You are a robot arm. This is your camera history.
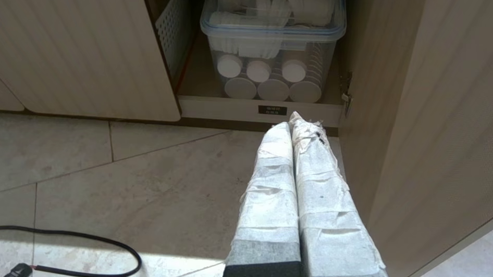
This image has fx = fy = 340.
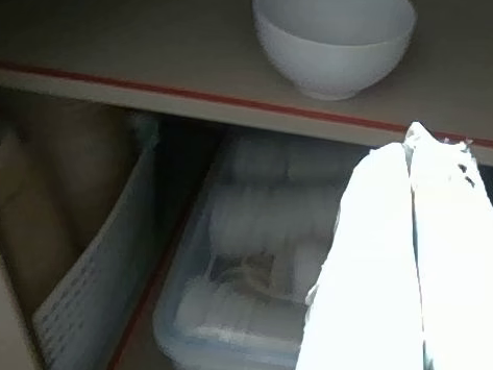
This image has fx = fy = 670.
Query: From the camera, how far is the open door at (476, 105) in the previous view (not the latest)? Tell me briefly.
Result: Estimated at 29.8 centimetres.
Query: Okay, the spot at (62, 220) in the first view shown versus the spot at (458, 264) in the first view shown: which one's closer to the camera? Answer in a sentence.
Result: The spot at (458, 264) in the first view shown is the nearer one.
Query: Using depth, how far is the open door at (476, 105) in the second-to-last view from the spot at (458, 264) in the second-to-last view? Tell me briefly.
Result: ~55.0 centimetres
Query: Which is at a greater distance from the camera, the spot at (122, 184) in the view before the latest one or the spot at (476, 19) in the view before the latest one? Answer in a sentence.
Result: The spot at (122, 184) in the view before the latest one, it's more distant.
